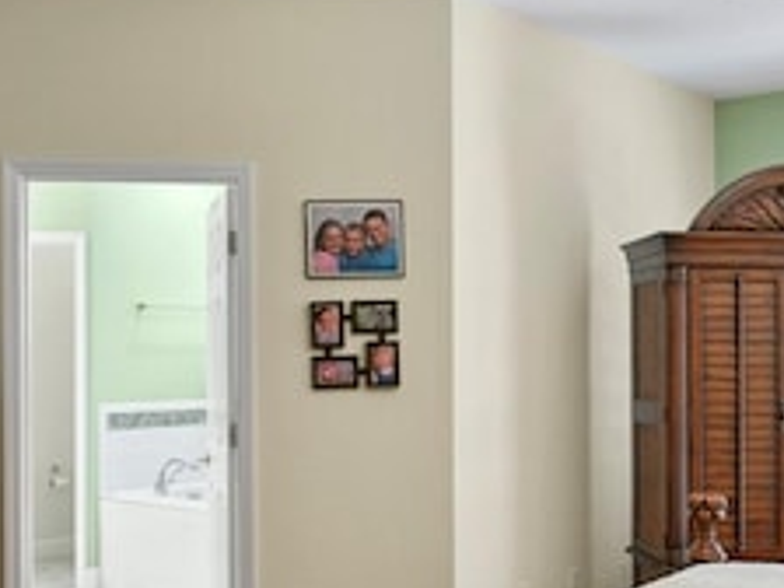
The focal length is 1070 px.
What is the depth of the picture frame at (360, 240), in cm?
385.4
